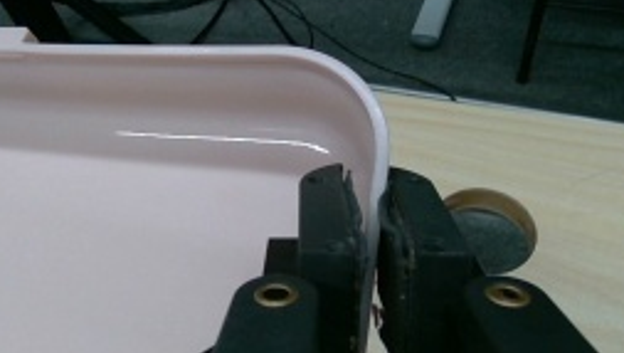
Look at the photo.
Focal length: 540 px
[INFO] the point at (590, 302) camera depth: 230 millimeters
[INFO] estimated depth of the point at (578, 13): 1315 millimeters
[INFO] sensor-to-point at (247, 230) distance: 168 millimeters
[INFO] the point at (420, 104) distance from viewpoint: 318 millimeters
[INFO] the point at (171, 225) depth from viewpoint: 175 millimeters
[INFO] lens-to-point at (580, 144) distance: 284 millimeters
